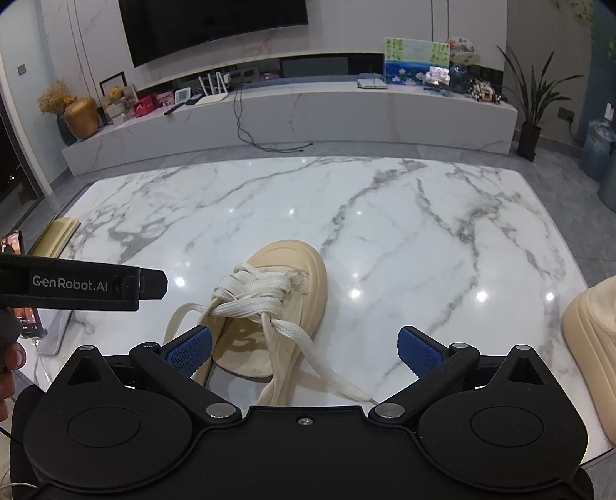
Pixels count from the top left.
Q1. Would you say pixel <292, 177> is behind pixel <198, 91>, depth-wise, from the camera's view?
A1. no

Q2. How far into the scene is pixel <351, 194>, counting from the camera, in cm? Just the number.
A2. 48

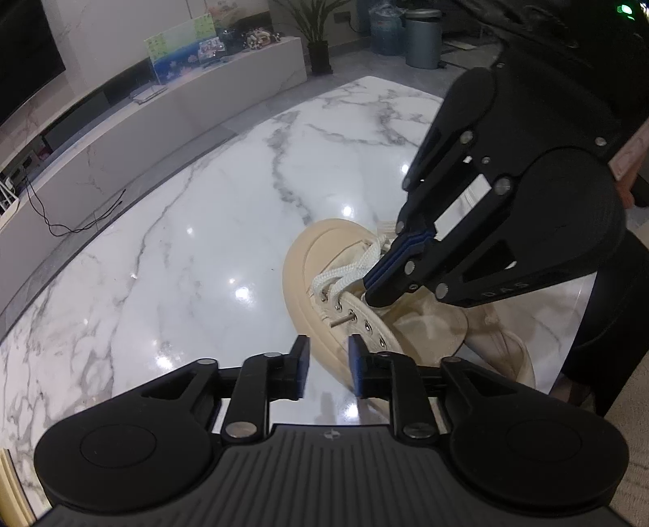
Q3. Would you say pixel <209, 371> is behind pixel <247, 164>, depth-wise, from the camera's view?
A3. no

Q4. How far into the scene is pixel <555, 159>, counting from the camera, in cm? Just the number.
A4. 8

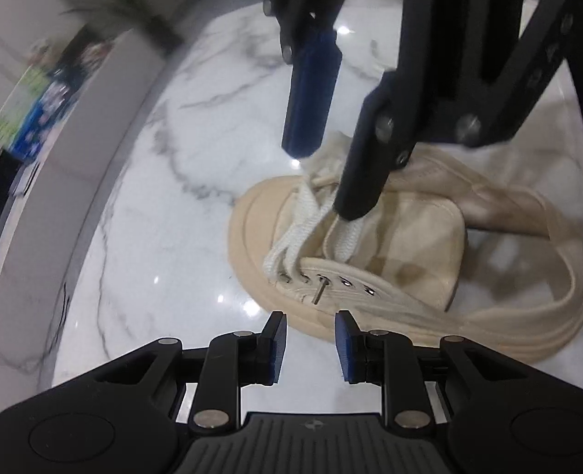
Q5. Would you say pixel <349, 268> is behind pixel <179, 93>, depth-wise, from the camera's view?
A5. no

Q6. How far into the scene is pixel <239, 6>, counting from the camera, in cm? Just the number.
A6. 151

